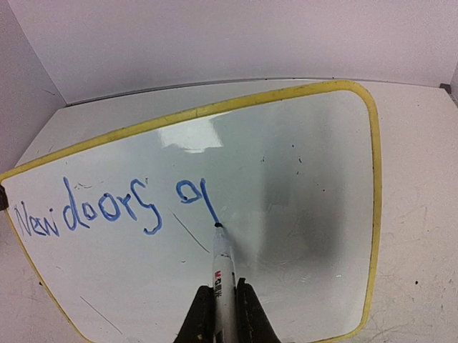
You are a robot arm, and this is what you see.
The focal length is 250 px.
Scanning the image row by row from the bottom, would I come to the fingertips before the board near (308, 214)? yes
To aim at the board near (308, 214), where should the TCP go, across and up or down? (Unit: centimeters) right: 4.6, then up: 0.7
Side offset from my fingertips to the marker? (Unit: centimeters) left: 0.3
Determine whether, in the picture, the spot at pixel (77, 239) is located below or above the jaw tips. above
